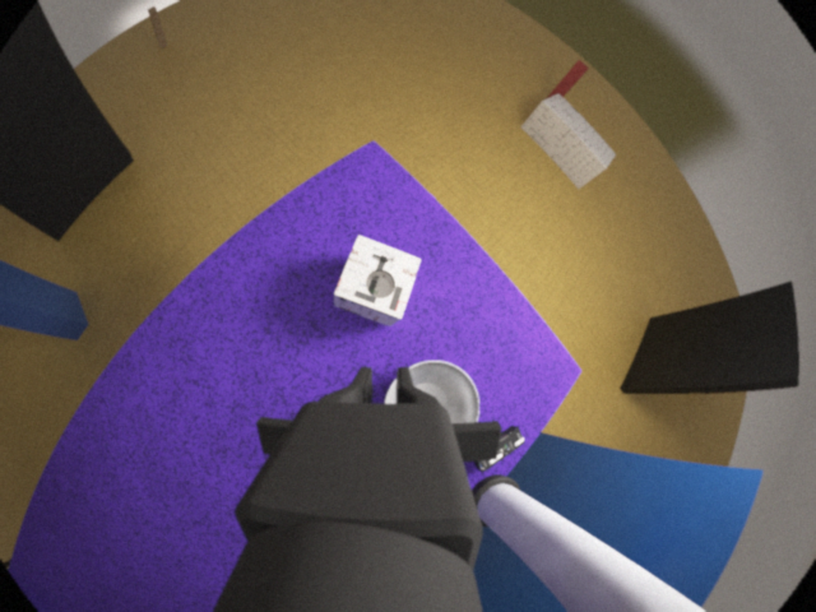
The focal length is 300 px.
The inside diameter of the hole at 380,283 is 3cm.
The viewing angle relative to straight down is 18°.
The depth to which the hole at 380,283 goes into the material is 3cm.
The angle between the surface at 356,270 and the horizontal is 0°.
